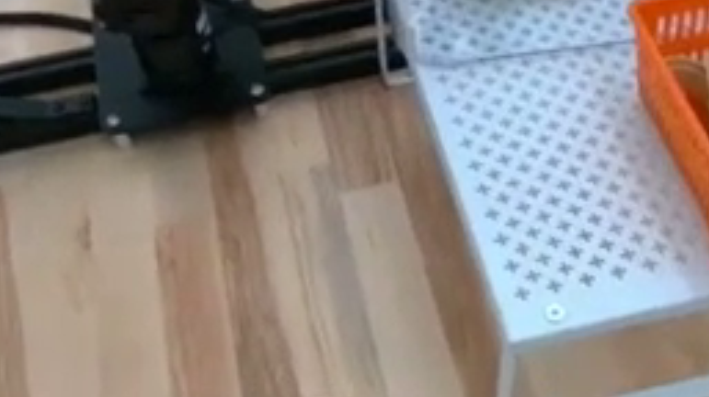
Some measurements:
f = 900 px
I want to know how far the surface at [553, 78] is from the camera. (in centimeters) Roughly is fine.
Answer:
50
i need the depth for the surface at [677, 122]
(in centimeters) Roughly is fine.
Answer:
43
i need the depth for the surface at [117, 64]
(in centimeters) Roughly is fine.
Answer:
70
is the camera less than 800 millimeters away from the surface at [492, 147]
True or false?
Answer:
true
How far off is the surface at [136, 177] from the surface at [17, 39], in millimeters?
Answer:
188
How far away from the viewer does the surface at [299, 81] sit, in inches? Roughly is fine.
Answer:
28
